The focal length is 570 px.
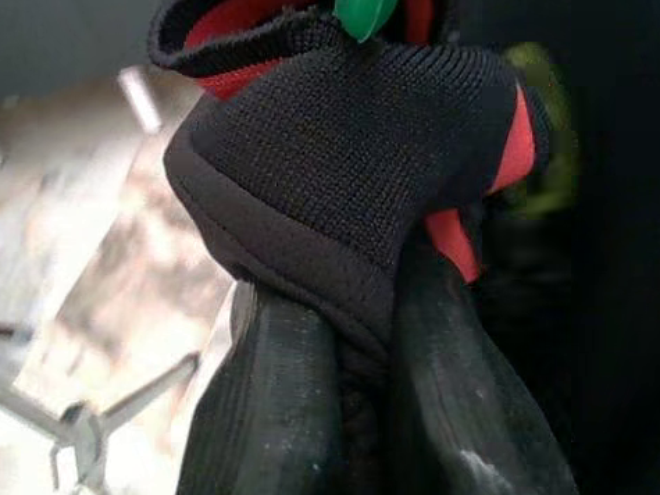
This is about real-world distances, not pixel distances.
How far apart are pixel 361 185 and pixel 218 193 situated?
19mm

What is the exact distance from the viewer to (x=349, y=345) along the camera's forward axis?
6.7 cm

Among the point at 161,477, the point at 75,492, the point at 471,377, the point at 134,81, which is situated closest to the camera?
the point at 471,377

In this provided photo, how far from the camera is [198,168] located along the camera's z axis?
0.077 metres

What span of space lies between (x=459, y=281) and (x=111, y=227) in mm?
1135

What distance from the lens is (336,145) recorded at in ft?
0.239

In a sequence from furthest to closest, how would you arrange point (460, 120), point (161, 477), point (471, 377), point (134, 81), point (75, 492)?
point (134, 81)
point (161, 477)
point (75, 492)
point (460, 120)
point (471, 377)

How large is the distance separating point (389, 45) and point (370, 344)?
0.041 m

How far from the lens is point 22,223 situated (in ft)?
3.804

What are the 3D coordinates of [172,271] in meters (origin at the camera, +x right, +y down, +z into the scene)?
(-0.290, 0.045, 1.025)

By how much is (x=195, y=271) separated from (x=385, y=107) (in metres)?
0.978

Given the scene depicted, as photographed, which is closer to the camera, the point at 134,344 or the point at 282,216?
the point at 282,216

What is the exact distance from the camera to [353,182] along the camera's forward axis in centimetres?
7.2

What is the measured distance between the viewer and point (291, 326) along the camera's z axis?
6.4 centimetres

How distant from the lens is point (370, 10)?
0.073 meters

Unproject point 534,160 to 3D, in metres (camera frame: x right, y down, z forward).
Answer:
(0.034, -0.014, 0.094)

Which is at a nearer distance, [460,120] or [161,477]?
[460,120]

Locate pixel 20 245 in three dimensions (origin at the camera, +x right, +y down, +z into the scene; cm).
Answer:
(-63.5, -0.4, 112.2)

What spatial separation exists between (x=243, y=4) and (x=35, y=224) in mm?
1227

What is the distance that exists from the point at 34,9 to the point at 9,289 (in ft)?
1.697

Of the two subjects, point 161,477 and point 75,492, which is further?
point 161,477

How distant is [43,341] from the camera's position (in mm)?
974

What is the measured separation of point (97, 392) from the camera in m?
0.899
